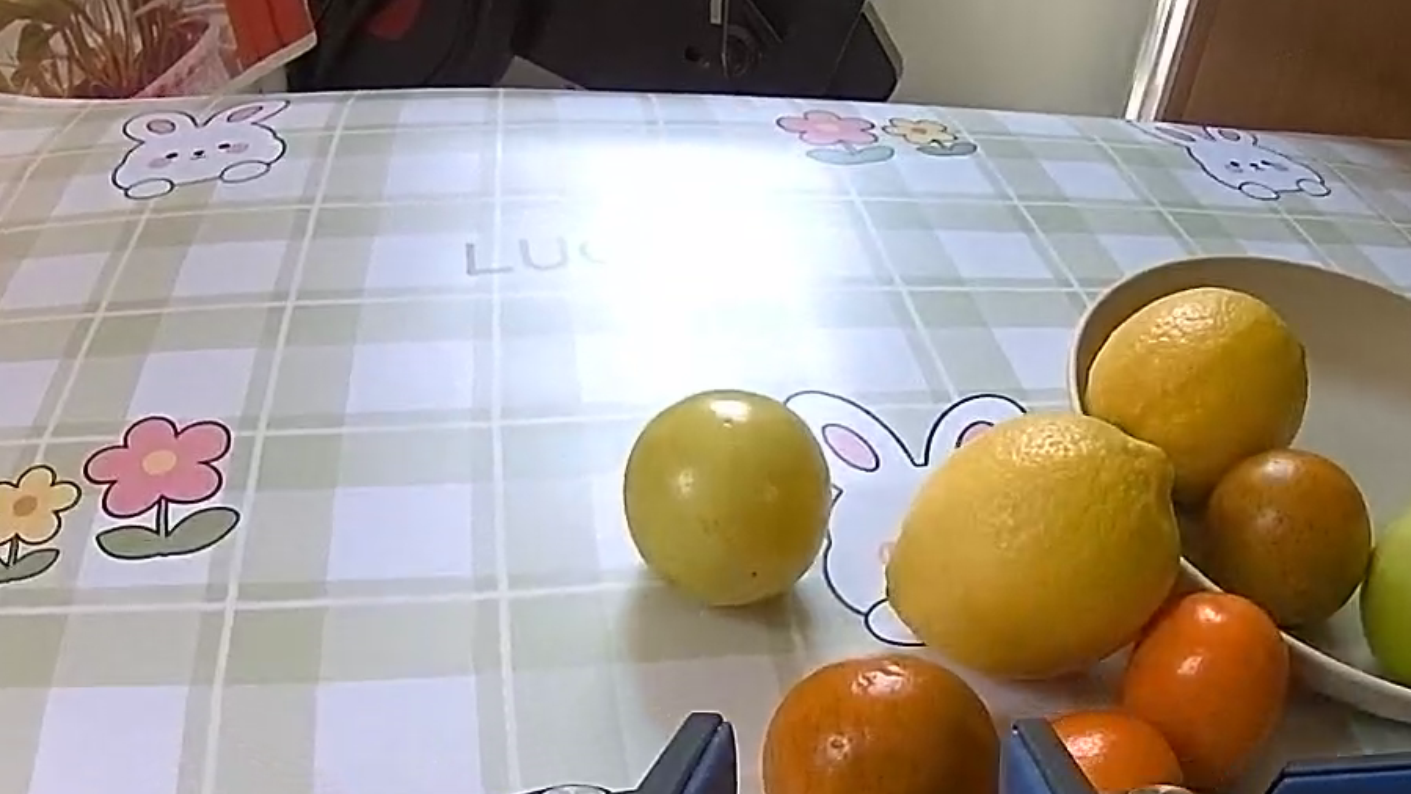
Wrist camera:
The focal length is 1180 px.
<question>Is the green fruit seen at x=724, y=479's width under 10 centimeters?</question>
<answer>yes</answer>
<question>Say how far the green fruit seen at x=724, y=479 is from the orange seen at x=881, y=755.</question>
<answer>about 7.2 centimeters</answer>
